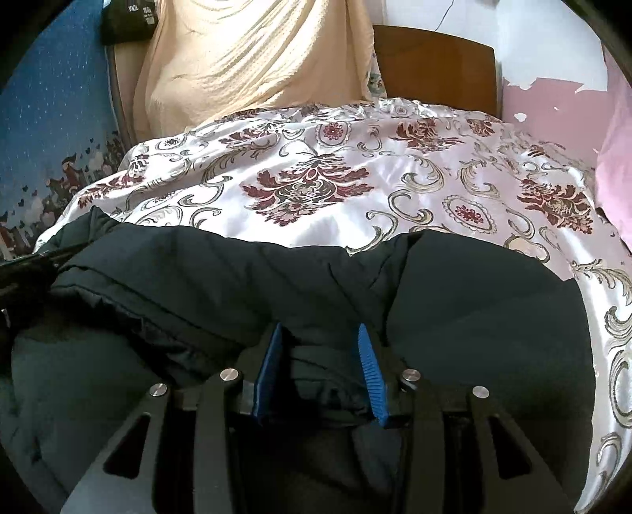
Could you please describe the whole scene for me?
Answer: A black gripper with blue pads on its fingers is at a dark, puffy garment lying on a bed. The bed has a shiny pale cover with dark red floral motifs and silvery-gold scrolls. Behind it are a cream cloth, a brown wooden board and a wall with patchy pink and white paint, while a blue picture with small figures is on the left.
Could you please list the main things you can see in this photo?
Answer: There is a dark puffy garment, a shiny patterned bedspread, a cream cloth, a brown wooden board, a blue picture on the left and a pink and white wall.
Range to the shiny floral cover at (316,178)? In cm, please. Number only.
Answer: 29.8
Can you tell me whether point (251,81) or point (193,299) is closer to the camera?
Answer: point (193,299)
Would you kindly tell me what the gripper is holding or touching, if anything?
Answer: Apparently the dark puffy garment.
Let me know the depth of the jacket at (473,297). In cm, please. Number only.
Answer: 11.1
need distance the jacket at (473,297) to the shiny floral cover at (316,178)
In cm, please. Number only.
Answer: 24.3
